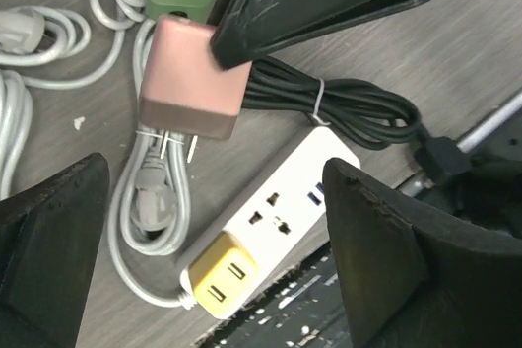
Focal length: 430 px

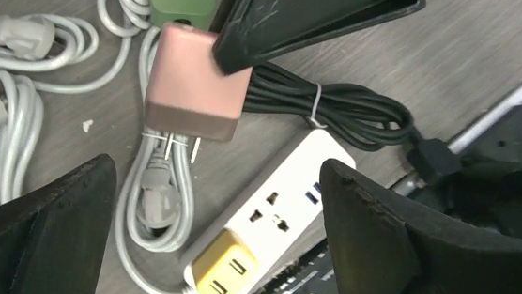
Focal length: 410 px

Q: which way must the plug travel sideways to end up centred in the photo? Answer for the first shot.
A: right
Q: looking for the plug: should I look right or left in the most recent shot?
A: left
